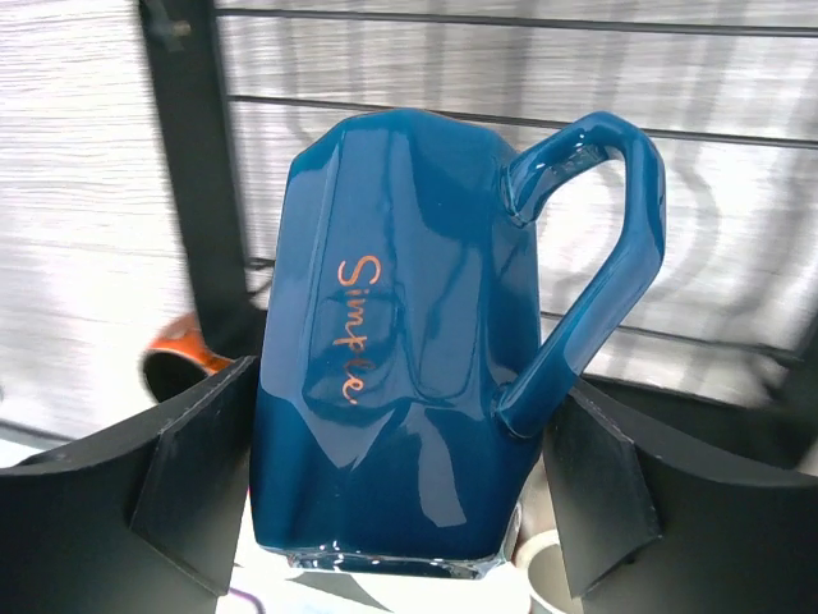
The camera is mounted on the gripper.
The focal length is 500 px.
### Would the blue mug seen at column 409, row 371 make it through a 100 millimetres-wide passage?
yes

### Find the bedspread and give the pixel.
I can't find the bedspread in this picture.

